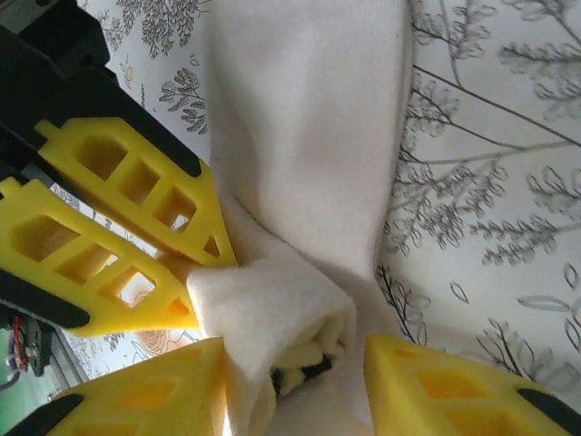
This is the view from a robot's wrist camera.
> Check whether the distance from the camera to the white sock at column 309, row 109 exceeds 20 centimeters.
[a] Yes
[b] No
b
> Roughly how much farther back than point column 228, row 107 is point column 54, row 333?
[a] 10 centimeters
[b] 41 centimeters
[c] 20 centimeters
[d] 5 centimeters
c
> Tell me the distance between the camera and point column 549, row 213.
[a] 4 centimeters
[b] 2 centimeters
[c] 8 centimeters
[d] 16 centimeters
c
> What is the direct line distance between point column 192, row 123 and the white sock at column 309, row 109?
[a] 3 centimeters
[b] 2 centimeters
[c] 7 centimeters
[d] 14 centimeters
c
> How far apart are point column 549, row 213 and point column 54, row 333 in real space, point to point?
[a] 86 centimeters
[b] 179 centimeters
[c] 19 centimeters
[d] 41 centimeters
d
